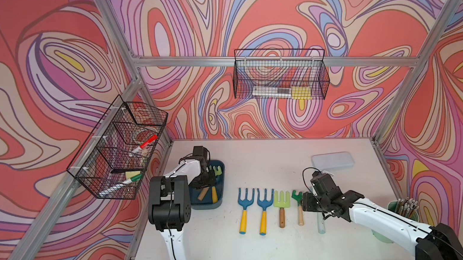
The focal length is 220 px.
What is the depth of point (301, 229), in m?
0.902
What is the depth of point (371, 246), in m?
0.860
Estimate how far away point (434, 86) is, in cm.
85.5
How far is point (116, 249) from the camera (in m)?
0.837
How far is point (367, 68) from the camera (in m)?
0.960
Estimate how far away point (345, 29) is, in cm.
85.2
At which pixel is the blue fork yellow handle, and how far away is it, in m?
(264, 203), 0.977 m
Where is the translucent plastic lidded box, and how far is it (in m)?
(330, 160), 1.106 m
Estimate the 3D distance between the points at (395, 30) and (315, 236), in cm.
87.4
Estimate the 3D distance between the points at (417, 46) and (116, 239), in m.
1.410
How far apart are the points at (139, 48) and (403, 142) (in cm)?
123.9
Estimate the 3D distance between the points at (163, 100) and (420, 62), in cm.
115.0
